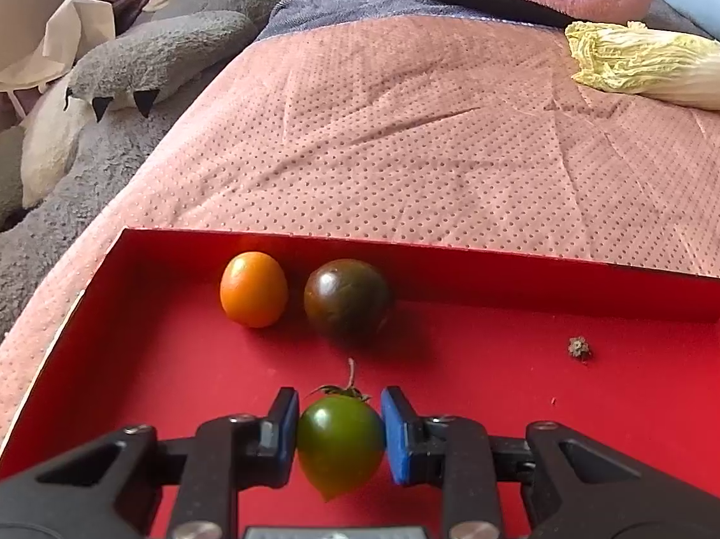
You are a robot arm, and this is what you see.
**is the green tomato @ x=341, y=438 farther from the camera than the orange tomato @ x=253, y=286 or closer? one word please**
Closer.

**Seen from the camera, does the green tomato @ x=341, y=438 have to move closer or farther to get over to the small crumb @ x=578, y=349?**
Farther.

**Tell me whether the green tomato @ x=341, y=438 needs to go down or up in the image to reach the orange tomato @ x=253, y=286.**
Up.

